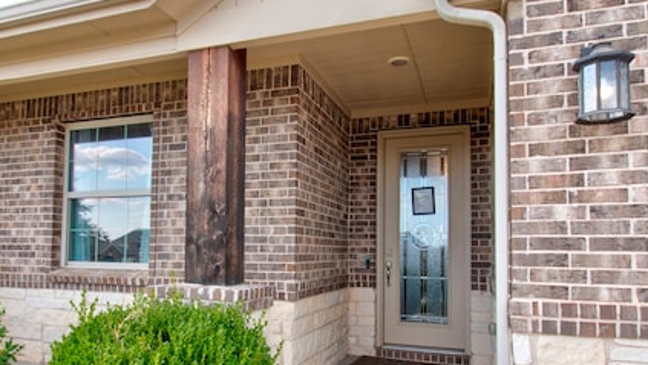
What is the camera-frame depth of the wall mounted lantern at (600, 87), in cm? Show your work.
Edges: (604, 42), (604, 123)
Physical size across the line of sight ≈ 35.7 cm
Size in the image = 123 − 42 = 81 px
Focal length ≈ 460 px
Distance = focal length × physical size ÷ size in the image = 460 × 35.7 ÷ 81 = 202.7 cm
